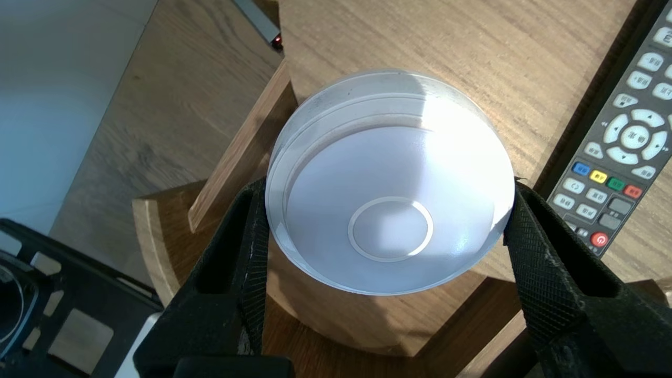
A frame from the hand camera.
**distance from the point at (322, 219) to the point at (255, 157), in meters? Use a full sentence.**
The point at (322, 219) and the point at (255, 157) are 0.219 m apart.

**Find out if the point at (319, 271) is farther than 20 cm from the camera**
No.

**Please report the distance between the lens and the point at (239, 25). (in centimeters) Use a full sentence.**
In camera coordinates, the point at (239, 25) has a depth of 77.6 cm.

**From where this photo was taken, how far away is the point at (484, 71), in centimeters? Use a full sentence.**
From the lens, the point at (484, 71) is about 20.6 cm away.

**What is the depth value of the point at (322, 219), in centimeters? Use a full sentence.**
Along the camera's viewing axis, the point at (322, 219) is 9.3 cm out.

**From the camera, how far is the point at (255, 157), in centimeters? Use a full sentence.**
The point at (255, 157) is at a depth of 29.9 cm.

